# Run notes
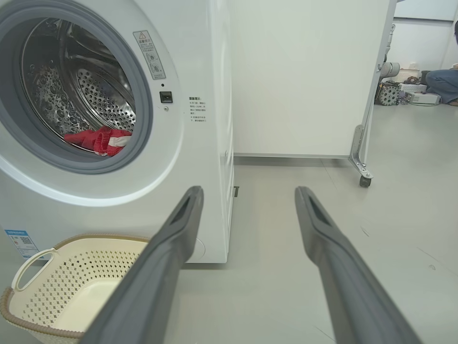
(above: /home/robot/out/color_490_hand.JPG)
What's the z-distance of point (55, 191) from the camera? roughly 548 millimeters
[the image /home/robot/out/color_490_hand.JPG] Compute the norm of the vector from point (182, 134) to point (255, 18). roughly 673 millimeters
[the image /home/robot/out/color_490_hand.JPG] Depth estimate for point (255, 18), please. roughly 879 millimeters
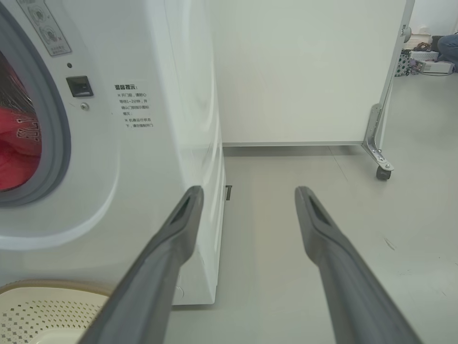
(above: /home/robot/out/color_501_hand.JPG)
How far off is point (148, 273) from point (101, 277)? roughly 437 millimeters
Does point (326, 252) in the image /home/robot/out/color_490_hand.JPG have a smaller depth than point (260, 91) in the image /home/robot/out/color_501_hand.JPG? yes
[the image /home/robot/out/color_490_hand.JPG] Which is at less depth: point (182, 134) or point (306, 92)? point (182, 134)
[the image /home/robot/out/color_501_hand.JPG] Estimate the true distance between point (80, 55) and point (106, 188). roughly 160 millimeters
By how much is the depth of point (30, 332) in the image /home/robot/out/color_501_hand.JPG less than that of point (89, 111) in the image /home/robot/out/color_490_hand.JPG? 406 millimeters
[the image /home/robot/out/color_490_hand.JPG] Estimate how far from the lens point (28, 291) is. roughly 449 millimeters
